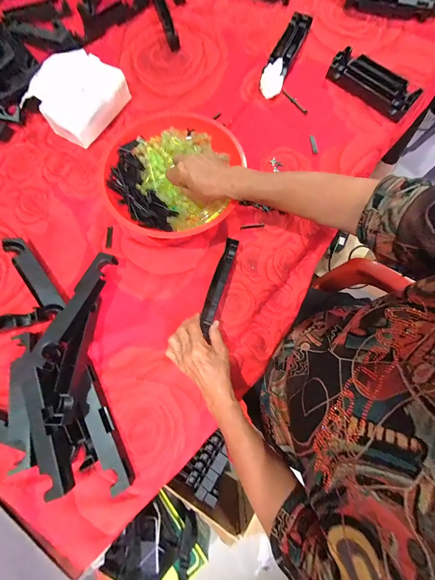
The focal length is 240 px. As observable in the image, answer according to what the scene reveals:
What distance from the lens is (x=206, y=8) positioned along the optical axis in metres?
0.616

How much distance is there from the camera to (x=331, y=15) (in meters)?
0.624

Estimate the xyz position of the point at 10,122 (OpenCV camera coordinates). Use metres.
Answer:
(-0.447, -0.361, 0.514)

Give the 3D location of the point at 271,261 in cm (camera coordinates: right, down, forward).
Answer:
(10.3, -5.5, 45.4)

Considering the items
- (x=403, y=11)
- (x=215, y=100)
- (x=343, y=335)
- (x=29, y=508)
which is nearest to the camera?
(x=343, y=335)

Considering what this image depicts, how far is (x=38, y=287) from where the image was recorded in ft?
1.346

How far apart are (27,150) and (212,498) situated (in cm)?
95.2

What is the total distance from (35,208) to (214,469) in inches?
30.50

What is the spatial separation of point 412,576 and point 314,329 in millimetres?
261

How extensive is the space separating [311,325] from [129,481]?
1.187 ft

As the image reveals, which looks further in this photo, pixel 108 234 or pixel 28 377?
pixel 108 234

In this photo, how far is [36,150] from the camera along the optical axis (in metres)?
0.500

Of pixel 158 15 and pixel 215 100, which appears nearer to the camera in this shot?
pixel 215 100

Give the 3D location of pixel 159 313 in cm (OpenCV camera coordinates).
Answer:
(-10.1, 4.1, 41.4)

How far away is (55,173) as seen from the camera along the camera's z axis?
48.7 centimetres

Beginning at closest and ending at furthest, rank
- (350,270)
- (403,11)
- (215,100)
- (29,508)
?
(29,508)
(350,270)
(215,100)
(403,11)

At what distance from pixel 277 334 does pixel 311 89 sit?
1.865ft

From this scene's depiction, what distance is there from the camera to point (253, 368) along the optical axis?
431 millimetres

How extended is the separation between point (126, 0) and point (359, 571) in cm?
109.9

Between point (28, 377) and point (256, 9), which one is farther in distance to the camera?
point (256, 9)

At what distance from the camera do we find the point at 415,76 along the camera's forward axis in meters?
0.608

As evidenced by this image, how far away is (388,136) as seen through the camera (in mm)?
533

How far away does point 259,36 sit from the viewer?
0.586m
